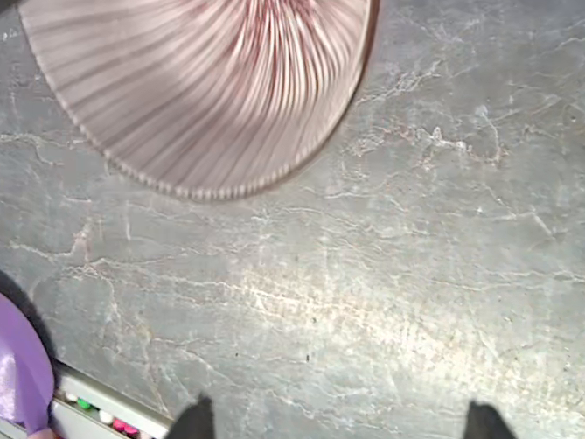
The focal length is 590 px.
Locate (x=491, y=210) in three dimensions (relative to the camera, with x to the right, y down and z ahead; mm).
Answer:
(100, -6, 291)

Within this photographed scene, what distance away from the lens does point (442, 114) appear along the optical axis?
295mm

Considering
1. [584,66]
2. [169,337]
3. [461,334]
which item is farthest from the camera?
[169,337]

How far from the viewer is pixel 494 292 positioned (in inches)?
11.66

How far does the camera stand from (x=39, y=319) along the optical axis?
1.456 feet

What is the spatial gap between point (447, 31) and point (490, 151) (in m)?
0.06

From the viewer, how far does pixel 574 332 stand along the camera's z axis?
282mm

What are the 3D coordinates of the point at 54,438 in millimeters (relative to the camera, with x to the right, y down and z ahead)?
(-158, 133, 446)

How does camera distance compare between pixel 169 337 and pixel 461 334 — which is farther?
pixel 169 337

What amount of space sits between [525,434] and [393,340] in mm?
74

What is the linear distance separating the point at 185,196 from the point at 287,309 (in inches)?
7.76

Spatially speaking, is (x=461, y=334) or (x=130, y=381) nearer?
(x=461, y=334)

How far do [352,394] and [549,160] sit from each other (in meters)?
0.16

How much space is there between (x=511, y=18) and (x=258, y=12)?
0.15 meters

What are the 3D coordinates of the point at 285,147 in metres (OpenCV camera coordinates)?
(-0.001, -0.019, 0.156)

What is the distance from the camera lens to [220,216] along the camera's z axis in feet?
1.20

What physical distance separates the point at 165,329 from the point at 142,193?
81 mm

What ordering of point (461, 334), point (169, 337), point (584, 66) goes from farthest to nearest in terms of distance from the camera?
point (169, 337) → point (461, 334) → point (584, 66)

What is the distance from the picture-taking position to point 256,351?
1.196ft

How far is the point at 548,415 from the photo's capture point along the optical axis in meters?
0.29

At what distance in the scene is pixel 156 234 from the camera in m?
0.39

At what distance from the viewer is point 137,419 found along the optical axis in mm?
416
